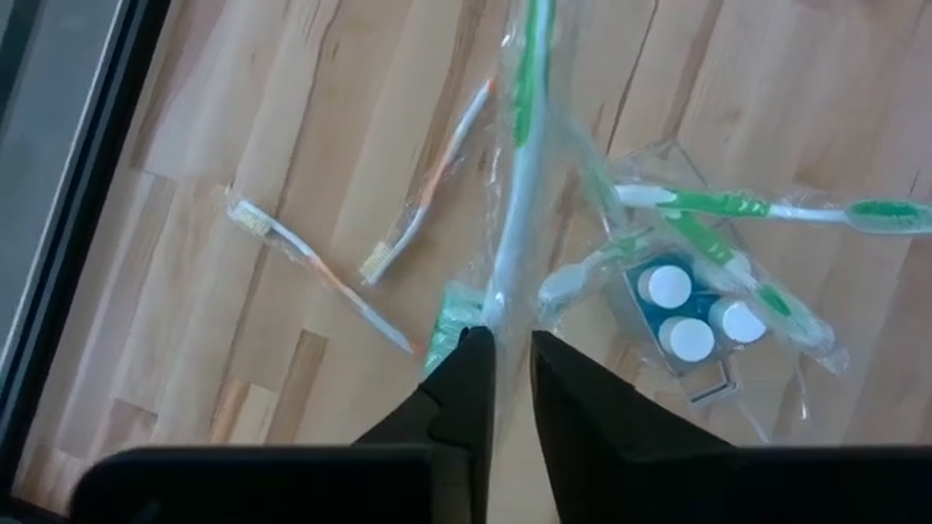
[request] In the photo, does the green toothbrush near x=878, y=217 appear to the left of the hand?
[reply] No
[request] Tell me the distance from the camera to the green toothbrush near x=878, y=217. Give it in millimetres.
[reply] 189 mm
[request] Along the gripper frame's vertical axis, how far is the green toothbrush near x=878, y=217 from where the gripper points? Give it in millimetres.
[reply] Up by 10 mm
